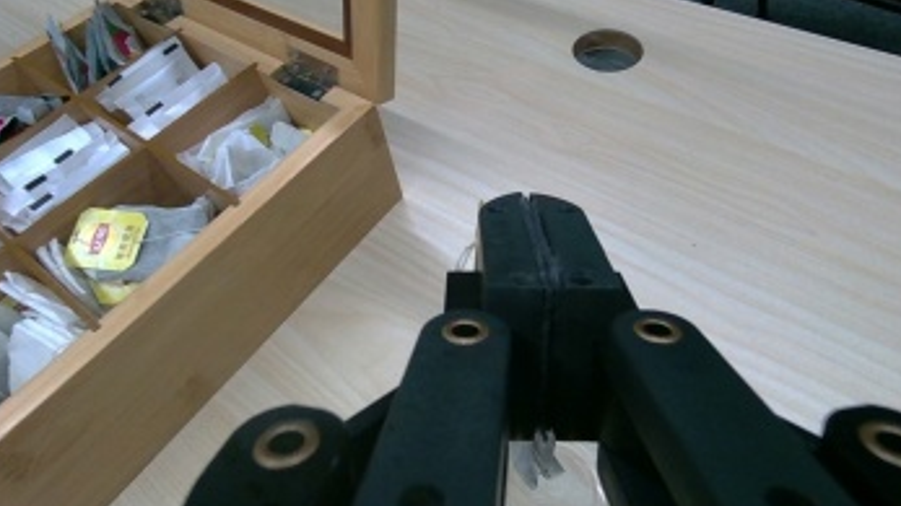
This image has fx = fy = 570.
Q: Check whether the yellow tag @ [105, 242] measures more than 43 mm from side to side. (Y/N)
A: N
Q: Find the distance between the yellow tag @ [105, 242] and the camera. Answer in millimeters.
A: 254 mm
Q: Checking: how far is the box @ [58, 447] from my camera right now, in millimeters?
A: 208 mm
